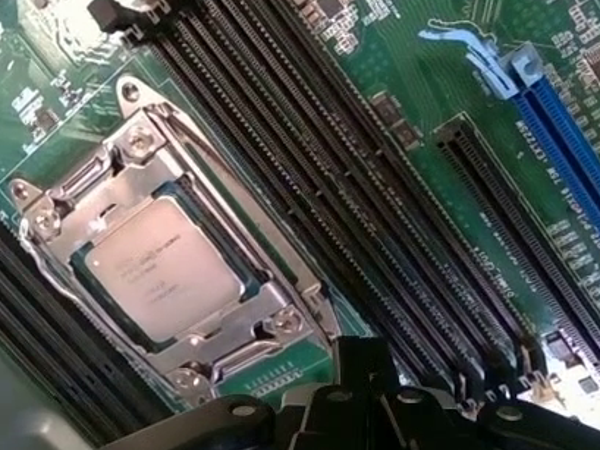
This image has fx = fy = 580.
Question: Say the depth of the surface at 404,320.
Answer: 172mm

Question: depth check: the surface at 285,227 vs the surface at 471,125, which is farther
Answer: The surface at 285,227

Question: Do you think the surface at 427,9 or the surface at 188,317 is closer to the camera?
Answer: The surface at 427,9

Question: Would you say the surface at 336,317 sits under 410mm away from the camera?
Answer: Yes

